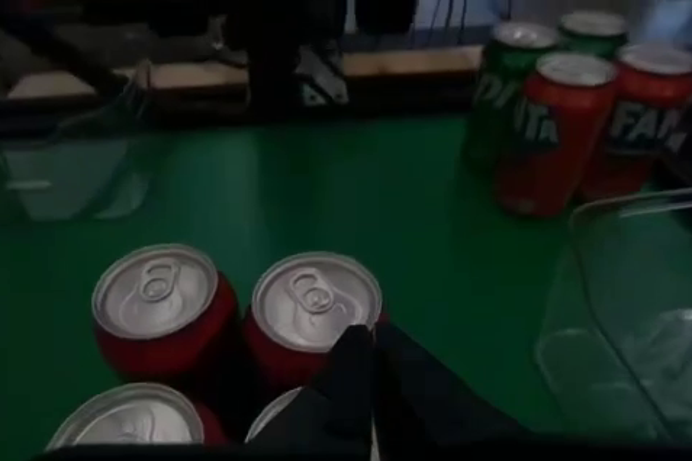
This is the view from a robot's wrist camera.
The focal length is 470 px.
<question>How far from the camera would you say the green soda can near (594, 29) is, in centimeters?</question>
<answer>37.8 centimeters</answer>
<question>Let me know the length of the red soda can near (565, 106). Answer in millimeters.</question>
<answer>124 millimeters</answer>
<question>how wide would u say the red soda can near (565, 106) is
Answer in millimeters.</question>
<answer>60 millimeters</answer>
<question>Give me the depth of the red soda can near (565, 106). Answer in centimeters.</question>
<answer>32.7 centimeters</answer>
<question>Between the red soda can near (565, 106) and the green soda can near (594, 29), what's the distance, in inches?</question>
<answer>4.3 inches</answer>
